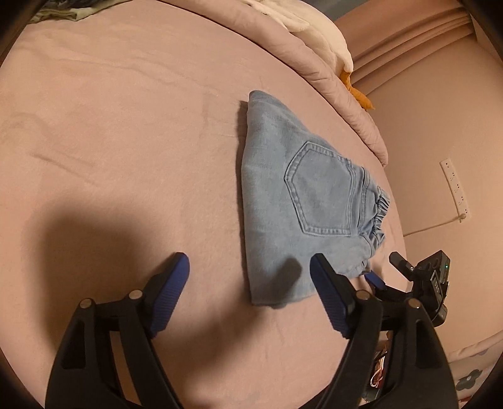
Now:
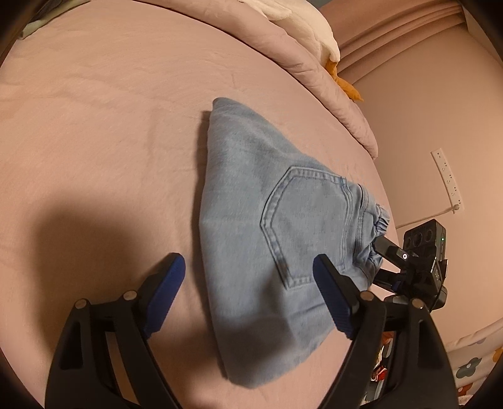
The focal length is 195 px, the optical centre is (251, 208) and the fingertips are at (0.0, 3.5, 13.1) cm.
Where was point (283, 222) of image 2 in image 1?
[301, 180]
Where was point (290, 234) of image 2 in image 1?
[306, 190]
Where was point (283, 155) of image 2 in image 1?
[302, 132]
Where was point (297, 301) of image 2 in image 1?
[311, 245]
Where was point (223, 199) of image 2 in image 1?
[260, 152]
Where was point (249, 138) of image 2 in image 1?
[278, 118]
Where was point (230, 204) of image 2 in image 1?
[264, 156]
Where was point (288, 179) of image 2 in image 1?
[305, 150]
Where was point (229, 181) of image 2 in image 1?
[264, 141]
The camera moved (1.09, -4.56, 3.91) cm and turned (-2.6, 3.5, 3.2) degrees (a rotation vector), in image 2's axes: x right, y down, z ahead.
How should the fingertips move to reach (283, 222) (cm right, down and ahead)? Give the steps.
In image 1: (301, 180)
Lens distortion: small
Corrected for the turn = (301, 180) rotated by (2.6, -3.5, -3.2) degrees = (287, 169)
Parallax in y = 169 - 222 = -53 px
Pixels from centre = 169 - 208 = -39 px
Depth = (focal length * move down - pixels from centre * move ahead) / parallax = (195 * (-4.56) - (-39) * 3.91) / (-53) = (-889.2 - (-152.49)) / (-53) = -736.71 / (-53) = 13.9 cm
Right of the camera = (x - centre x) * depth / focal length = (283 - 251) * 13.9 / 195 = 2.3 cm
Down from the camera = (y - centre y) * depth / focal length = (222 - 208) * 13.9 / 195 = 1.0 cm
Offset = (right, down, depth) - fingertips = (2.3, 1.0, 13.9) - (0.0, 3.5, 13.1) = (2.3, -2.5, 0.8) cm
Would the fingertips close on that exact spot? no
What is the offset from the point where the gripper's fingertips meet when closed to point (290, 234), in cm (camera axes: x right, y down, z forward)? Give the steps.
In image 1: (306, 190)
Lens distortion: small
Corrected for the turn = (306, 190) rotated by (2.6, -3.5, -3.2) degrees = (292, 179)
Parallax in y = 179 - 234 = -55 px
Pixels from centre = 179 - 208 = -29 px
Depth = (focal length * move down - pixels from centre * move ahead) / parallax = (195 * (-4.56) - (-29) * 3.91) / (-55) = (-889.2 - (-113.39)) / (-55) = -775.81 / (-55) = 14.1 cm
Right of the camera = (x - centre x) * depth / focal length = (290 - 251) * 14.1 / 195 = 2.8 cm
Down from the camera = (y - centre y) * depth / focal length = (234 - 208) * 14.1 / 195 = 1.9 cm
Offset = (right, down, depth) - fingertips = (2.8, 1.9, 14.1) - (0.0, 3.5, 13.1) = (2.8, -1.6, 1.0) cm
Would the fingertips close on that exact spot? maybe
